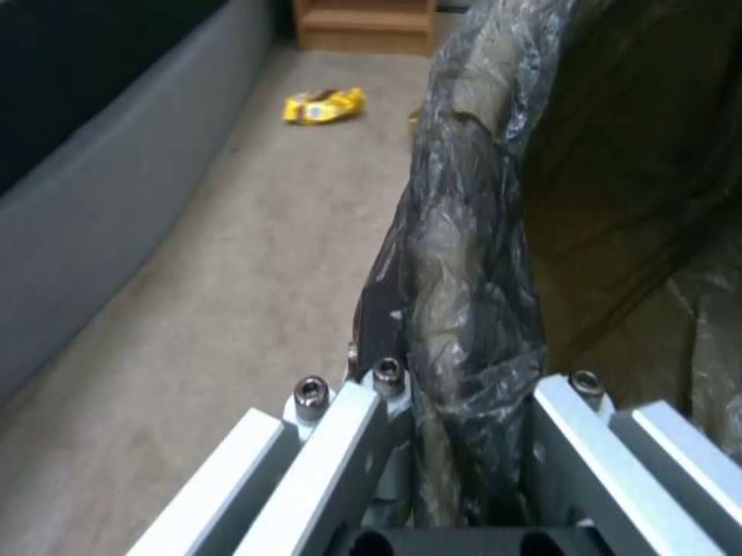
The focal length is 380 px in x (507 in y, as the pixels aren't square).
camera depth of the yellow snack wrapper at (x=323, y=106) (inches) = 34.3
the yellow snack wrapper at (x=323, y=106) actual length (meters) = 0.191
